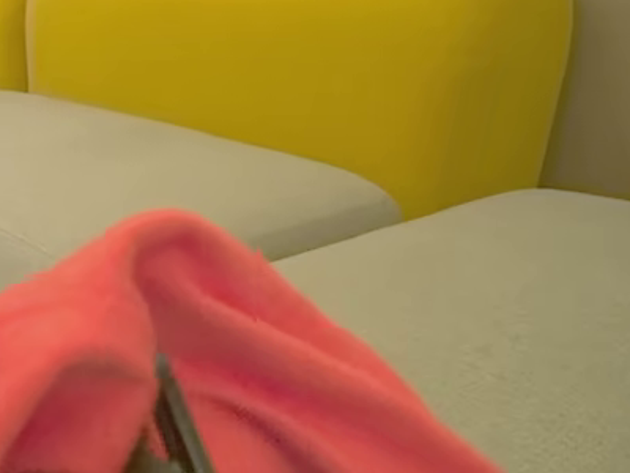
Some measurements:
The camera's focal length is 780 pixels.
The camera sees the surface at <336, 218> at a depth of 107 cm.
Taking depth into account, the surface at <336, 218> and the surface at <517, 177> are 44 cm apart.
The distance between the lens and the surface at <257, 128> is 146 cm.
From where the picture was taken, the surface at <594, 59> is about 144 cm away.
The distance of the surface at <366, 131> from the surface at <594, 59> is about 40 cm.
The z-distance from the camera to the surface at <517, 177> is 140 cm.
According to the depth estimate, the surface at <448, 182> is 130 cm from the camera.
